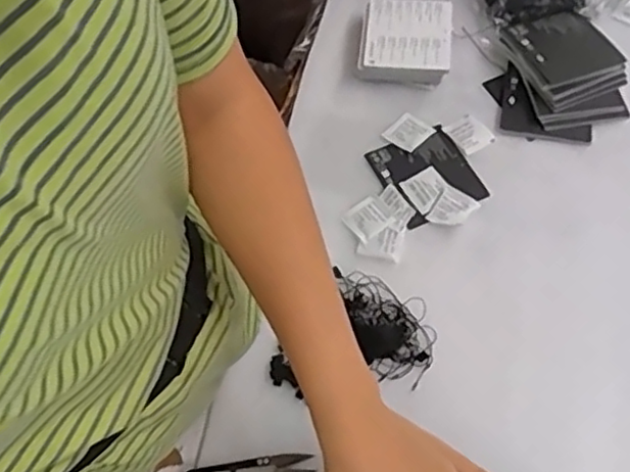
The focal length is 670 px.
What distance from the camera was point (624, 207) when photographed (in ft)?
2.098

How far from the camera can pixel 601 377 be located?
0.553 meters

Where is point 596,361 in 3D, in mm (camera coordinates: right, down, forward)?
(239, 106, 560)

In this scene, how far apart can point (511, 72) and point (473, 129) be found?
0.087 metres

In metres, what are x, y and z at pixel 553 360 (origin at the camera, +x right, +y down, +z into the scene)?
(0.203, 0.105, 0.561)

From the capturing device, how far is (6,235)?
23.5 centimetres

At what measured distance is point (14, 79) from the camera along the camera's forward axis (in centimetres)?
22.3

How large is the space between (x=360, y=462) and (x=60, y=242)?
0.792 feet

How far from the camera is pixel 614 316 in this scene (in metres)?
0.583

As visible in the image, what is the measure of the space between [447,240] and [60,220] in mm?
423

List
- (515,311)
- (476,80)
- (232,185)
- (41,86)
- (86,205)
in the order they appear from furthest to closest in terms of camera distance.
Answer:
(476,80)
(515,311)
(232,185)
(86,205)
(41,86)

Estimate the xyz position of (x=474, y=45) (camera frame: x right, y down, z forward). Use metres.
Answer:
(0.179, -0.213, 0.749)

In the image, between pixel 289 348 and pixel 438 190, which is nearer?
pixel 289 348

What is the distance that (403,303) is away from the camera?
0.581m

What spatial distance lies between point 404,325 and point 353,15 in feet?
1.311

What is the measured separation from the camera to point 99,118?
0.252 m

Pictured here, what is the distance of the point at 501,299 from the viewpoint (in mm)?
586

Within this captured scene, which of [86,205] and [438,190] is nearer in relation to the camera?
[86,205]

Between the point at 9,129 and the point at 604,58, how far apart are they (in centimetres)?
63.2

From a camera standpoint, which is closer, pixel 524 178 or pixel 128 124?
pixel 128 124

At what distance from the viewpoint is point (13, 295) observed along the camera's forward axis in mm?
242

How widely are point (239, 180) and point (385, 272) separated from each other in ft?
0.811

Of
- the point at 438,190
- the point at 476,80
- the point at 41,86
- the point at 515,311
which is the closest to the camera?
the point at 41,86
